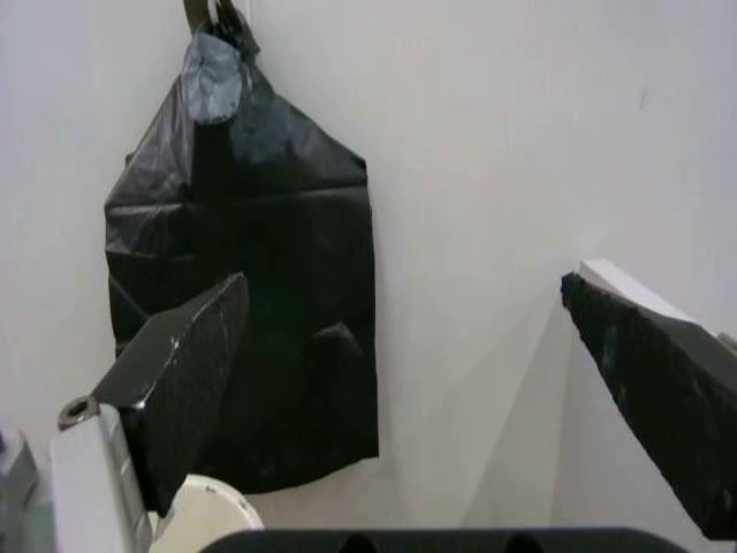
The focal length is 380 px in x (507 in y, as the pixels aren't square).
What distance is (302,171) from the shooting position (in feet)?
1.181

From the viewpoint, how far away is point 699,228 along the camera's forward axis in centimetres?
37.9

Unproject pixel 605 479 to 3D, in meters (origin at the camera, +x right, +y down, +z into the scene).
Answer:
(0.235, 0.147, 0.366)

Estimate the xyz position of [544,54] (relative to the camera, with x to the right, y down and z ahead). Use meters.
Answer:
(0.171, -0.161, 0.357)

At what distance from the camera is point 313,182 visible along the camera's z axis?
0.363 meters

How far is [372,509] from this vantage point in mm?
470

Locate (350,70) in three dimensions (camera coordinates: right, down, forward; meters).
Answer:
(-0.015, -0.155, 0.371)

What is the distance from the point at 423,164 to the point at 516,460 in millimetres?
281

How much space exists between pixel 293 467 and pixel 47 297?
0.330 meters

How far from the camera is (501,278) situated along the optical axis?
0.402 meters

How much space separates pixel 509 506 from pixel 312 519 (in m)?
0.244

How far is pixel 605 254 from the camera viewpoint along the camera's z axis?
389 mm

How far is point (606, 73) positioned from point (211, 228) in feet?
1.309

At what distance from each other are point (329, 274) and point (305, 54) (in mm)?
165

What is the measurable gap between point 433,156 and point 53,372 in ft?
1.638

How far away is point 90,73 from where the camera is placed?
387 mm

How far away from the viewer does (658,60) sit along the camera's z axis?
1.154 ft

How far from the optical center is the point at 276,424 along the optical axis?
417 millimetres
